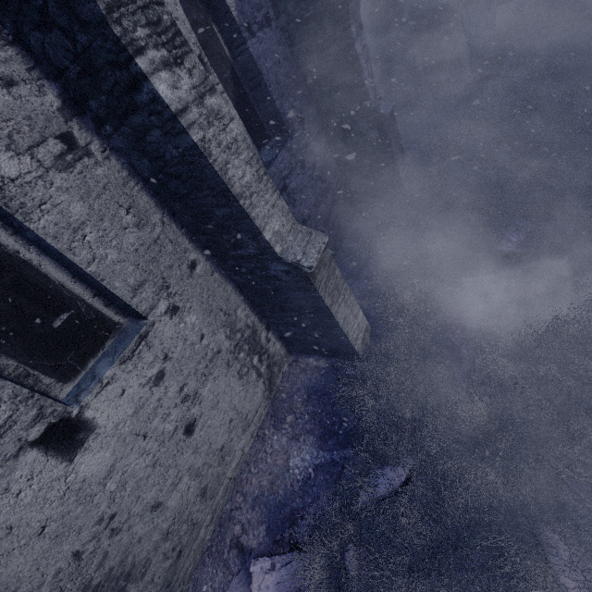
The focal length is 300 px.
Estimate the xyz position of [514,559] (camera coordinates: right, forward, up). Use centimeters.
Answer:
(180, 244, -217)

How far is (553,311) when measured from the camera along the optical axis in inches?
144

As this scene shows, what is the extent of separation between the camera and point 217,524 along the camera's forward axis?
165 inches

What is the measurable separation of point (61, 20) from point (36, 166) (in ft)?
3.67

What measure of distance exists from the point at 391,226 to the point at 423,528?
209 inches

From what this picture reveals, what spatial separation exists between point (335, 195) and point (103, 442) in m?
6.27

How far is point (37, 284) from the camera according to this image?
2.89 metres

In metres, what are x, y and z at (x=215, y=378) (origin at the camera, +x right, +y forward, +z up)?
(-1.14, 4.16, -1.16)

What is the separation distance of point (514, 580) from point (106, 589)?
3.85m

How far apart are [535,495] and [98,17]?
5279 millimetres

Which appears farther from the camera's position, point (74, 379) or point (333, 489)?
point (333, 489)

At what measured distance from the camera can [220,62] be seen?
15.3 feet

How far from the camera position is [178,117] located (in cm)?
251

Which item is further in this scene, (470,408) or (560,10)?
(560,10)

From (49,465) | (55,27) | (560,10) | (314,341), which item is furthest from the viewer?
(560,10)

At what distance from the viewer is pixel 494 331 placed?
3852mm

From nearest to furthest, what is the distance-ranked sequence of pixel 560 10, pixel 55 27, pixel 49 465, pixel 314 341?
pixel 55 27 < pixel 49 465 < pixel 314 341 < pixel 560 10

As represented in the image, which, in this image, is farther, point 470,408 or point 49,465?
point 470,408

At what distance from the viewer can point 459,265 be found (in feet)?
16.6

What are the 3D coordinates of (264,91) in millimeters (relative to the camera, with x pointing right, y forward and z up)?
(-551, 5113, 3539)

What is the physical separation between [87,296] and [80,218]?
868 millimetres

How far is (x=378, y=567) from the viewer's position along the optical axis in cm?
288

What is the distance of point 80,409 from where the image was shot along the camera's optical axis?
2.86 m
